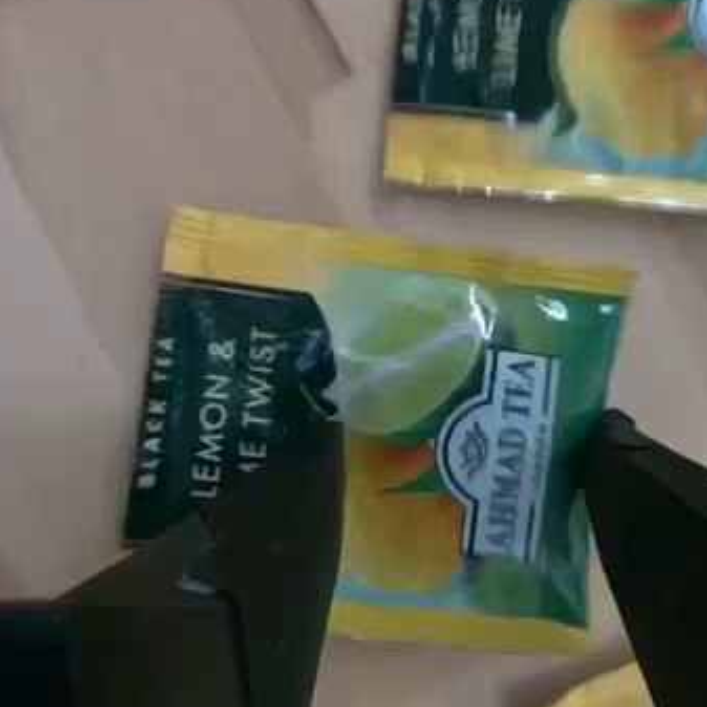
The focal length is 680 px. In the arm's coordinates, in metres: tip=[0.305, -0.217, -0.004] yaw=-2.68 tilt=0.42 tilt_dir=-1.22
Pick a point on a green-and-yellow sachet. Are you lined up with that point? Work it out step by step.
Green-and-yellow sachet: pixel (376, 456)
Going straight down, the gripper lands at: (480, 456)
Gap right in the image ≈ -0.017 m
Gap up in the image ≈ 0.000 m
Image right, in the arm's axes = (cos(yaw), sin(yaw)) = (cos(-2.68), sin(-2.68)) = (-0.895, -0.445)
Image up, in the arm's axes = (-sin(yaw), cos(yaw)) = (0.445, -0.895)
Move = gap right × image right + gap up × image up = -0.017 × (-0.895, -0.445) + 0.000 × (0.445, -0.895) = (0.015, 0.008) m
Goal = tip + move = (0.305, -0.217) + (0.015, 0.008) = (0.320, -0.209) m
Distance to move = √(0.015² + 0.008²) = 0.017 m
Lined up (within 0.02 m)? 0.017 < 0.02, so yes
